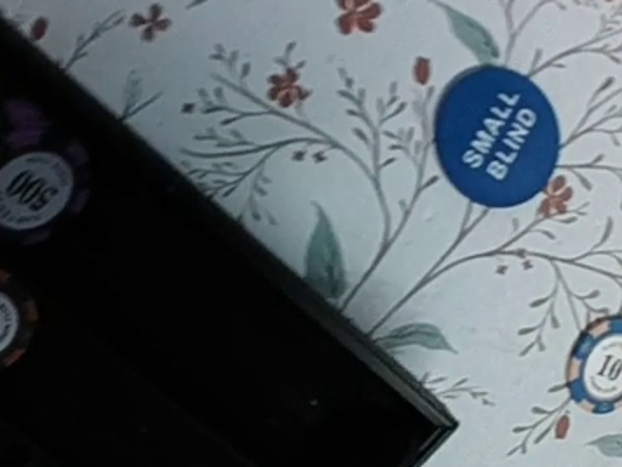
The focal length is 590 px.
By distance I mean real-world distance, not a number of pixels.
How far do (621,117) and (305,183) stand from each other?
12.5 cm

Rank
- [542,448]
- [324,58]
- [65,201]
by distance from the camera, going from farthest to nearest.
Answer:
[542,448] > [324,58] > [65,201]

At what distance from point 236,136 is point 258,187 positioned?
1.8 cm

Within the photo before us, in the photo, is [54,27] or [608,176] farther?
[608,176]

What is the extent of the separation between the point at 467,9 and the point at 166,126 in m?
0.111

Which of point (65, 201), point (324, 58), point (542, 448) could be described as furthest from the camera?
point (542, 448)

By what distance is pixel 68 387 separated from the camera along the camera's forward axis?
17.1 cm

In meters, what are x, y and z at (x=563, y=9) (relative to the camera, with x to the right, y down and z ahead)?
(0.095, -0.084, 0.199)

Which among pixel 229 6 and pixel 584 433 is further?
pixel 584 433

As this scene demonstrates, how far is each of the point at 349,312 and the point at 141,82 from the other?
103mm

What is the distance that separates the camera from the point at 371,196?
19.6 cm

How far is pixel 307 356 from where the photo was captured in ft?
0.609

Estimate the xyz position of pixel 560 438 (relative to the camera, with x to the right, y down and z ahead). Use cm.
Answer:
(10.1, 8.1, 21.5)

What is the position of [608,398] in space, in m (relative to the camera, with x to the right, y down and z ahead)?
(0.121, 0.065, 0.213)

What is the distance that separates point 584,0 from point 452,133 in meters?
0.079

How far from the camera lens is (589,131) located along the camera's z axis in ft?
0.671

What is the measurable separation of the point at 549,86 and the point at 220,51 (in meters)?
0.117

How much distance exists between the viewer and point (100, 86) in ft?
0.595

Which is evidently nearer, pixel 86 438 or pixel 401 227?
pixel 86 438

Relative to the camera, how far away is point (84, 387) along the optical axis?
172 millimetres

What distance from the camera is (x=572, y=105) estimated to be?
202 mm

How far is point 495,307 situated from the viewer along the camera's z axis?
0.206m

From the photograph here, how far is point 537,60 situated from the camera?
19.9 centimetres
